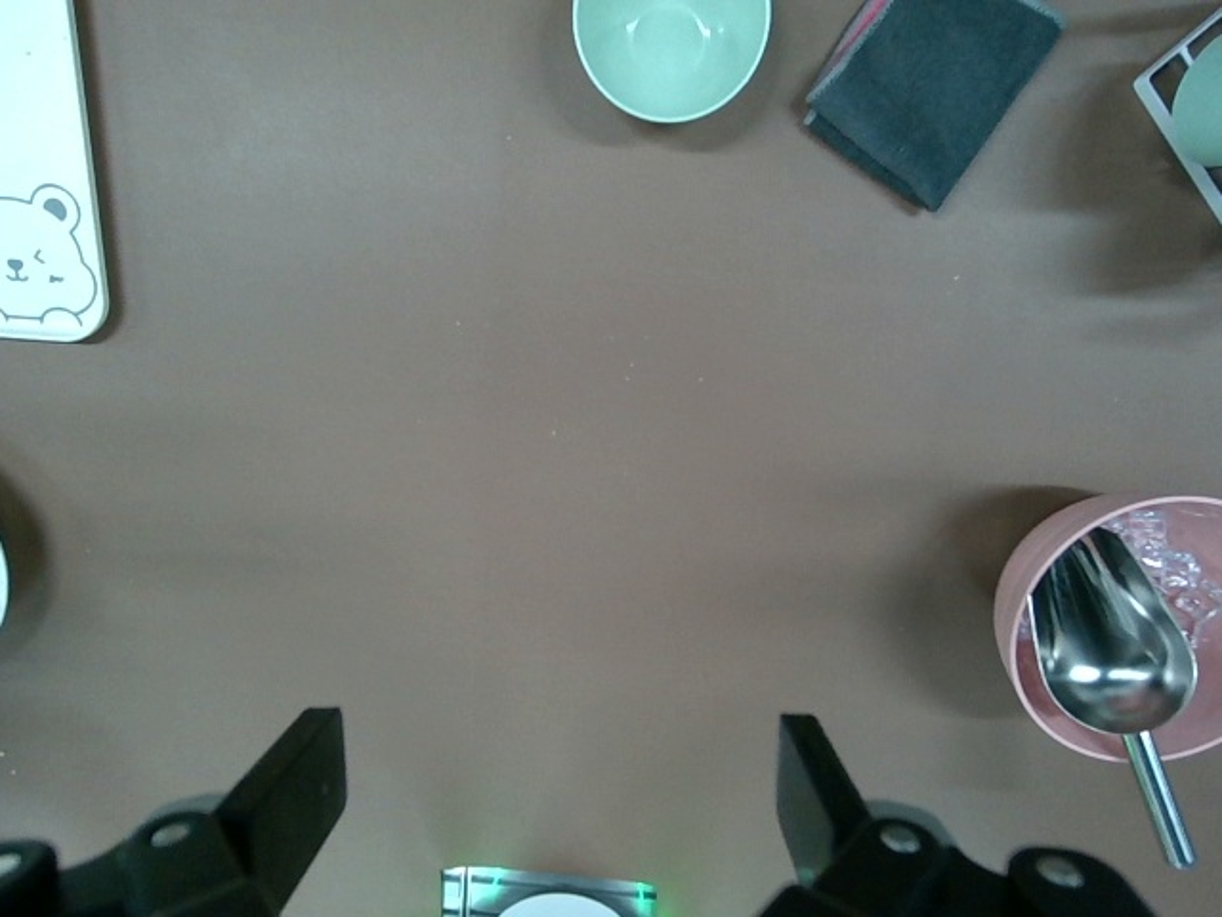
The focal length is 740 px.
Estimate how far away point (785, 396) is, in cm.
55.7
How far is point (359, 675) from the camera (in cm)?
62.5
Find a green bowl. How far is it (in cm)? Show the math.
Pixel: (669, 58)
Edges: (583, 61), (758, 61)
Apparent span = 758 - 583 = 175 px
Actual span: about 11.2 cm
Depth = focal length * actual span / apparent span = 740 * 11.2 / 175 = 47.4 cm
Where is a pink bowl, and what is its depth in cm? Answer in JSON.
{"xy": [1194, 516], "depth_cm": 52.9}
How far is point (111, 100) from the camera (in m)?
0.521
